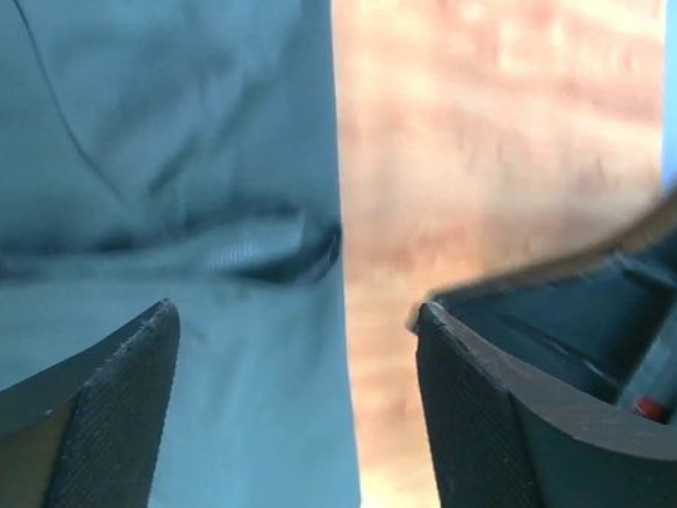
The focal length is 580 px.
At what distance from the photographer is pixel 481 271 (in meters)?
0.447

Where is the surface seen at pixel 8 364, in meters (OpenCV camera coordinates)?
(-0.135, 0.045, 0.227)

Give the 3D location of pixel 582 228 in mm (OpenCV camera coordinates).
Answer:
(222, -24, 542)

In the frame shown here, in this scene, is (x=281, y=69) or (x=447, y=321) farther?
(x=281, y=69)

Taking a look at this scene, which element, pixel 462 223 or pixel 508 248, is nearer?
pixel 462 223

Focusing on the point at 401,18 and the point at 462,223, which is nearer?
the point at 401,18

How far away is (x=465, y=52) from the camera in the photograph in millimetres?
423

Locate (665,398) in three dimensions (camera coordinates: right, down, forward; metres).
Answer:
(0.106, 0.047, 0.194)

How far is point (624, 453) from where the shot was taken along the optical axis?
62 mm

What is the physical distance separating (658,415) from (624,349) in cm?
2.3

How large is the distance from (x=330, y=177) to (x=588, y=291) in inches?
6.88

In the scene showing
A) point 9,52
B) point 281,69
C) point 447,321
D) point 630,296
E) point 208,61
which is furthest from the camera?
point 281,69

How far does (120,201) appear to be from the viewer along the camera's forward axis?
0.246 meters

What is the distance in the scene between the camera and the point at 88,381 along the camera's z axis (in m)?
0.093

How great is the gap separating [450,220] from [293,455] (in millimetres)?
195

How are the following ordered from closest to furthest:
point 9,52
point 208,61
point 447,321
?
1. point 447,321
2. point 9,52
3. point 208,61

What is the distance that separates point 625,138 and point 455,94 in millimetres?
266

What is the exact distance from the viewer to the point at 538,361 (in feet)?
0.713

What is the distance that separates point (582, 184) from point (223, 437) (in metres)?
0.402

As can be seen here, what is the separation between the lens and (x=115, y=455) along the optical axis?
0.327 feet

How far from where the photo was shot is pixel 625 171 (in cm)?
59.2

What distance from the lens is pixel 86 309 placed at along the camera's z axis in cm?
24.4

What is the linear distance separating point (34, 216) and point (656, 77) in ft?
2.095
